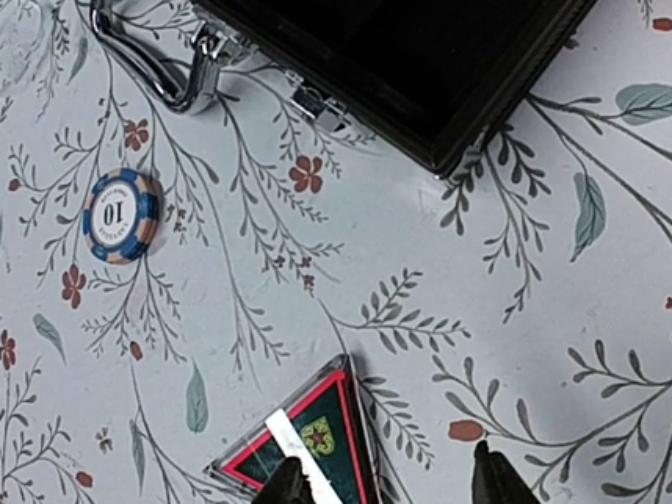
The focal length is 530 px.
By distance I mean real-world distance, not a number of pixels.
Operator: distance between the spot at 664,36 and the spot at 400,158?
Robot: Approximately 10 centimetres.
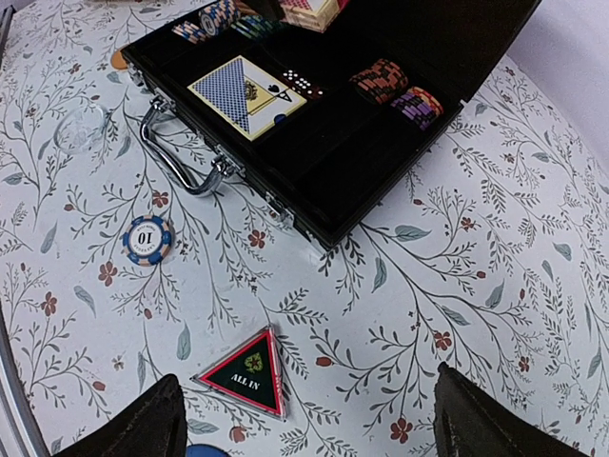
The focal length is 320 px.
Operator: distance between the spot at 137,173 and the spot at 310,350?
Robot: Approximately 20 centimetres.
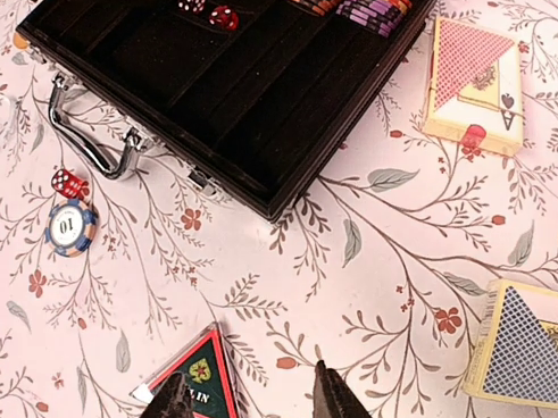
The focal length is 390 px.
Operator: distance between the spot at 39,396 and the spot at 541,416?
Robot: Approximately 32 centimetres.
